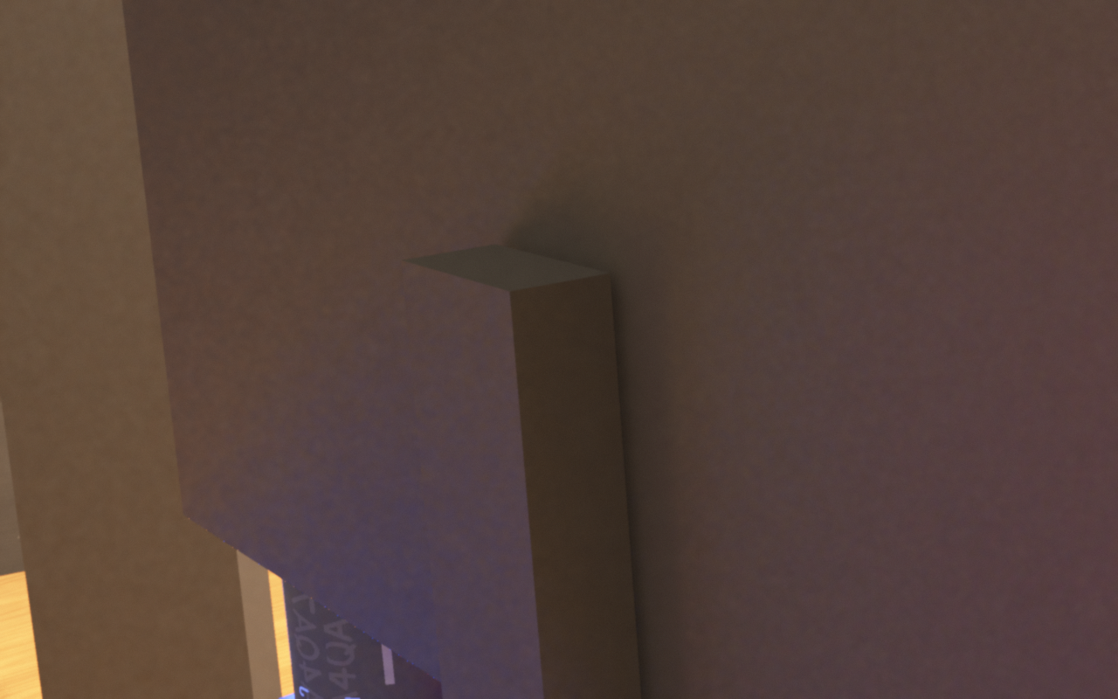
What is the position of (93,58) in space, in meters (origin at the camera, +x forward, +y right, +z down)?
(2.025, -0.422, -0.264)

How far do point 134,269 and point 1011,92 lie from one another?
1745 mm

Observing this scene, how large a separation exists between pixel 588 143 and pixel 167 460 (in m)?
1.629

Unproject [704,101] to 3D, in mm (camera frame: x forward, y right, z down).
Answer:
(447, 29, -50)

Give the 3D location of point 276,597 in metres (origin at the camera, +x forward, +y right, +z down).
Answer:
(3.099, -0.392, 0.344)

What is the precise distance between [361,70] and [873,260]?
22.5 cm

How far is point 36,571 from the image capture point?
234.5 cm

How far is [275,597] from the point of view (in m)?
3.099

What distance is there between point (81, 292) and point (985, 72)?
1844 mm

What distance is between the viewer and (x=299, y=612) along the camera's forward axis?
35.23 inches

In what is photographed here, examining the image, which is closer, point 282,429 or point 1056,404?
point 1056,404

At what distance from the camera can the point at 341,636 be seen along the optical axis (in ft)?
2.902

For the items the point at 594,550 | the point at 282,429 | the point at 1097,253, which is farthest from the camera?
the point at 282,429

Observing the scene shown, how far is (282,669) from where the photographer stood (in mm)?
2817

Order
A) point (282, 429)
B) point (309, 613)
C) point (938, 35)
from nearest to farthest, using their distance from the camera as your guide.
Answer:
point (938, 35) → point (282, 429) → point (309, 613)

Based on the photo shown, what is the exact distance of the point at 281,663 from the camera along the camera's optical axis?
283.9cm

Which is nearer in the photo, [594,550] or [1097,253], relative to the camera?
[1097,253]

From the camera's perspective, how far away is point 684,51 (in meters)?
0.450

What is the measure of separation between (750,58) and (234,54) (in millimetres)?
281

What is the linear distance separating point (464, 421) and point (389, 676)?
15.55 inches

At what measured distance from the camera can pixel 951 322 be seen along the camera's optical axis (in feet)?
1.277

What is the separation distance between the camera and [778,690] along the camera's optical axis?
0.461 meters
